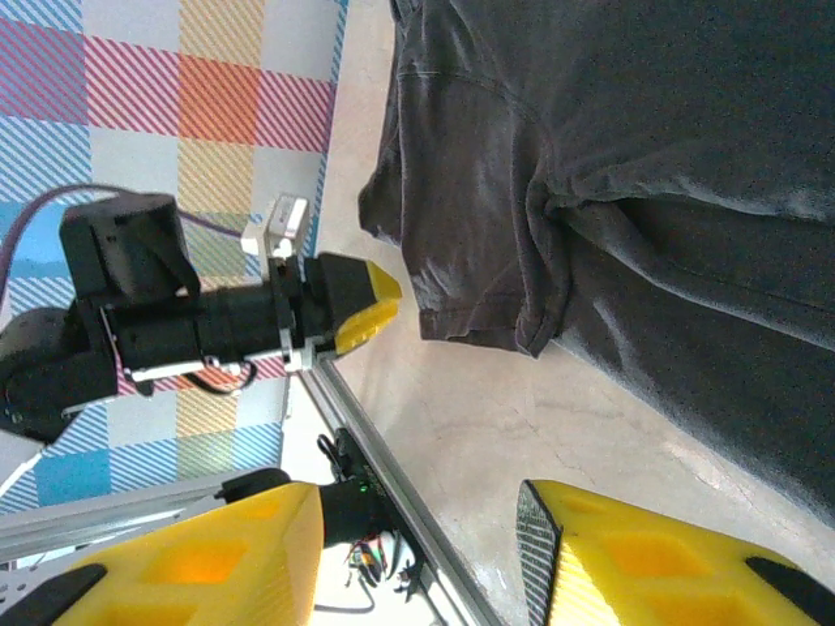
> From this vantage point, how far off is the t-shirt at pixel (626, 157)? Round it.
Approx. 24 centimeters
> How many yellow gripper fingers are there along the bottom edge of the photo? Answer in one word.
Two
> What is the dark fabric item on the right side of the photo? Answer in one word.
Shirt
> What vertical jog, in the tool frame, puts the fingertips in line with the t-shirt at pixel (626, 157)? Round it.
3 centimeters up
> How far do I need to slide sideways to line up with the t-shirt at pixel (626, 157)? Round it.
10 centimeters to the right
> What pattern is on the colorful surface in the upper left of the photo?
It has a multicolored checked pattern, with diagonal stripes in some of the squares.
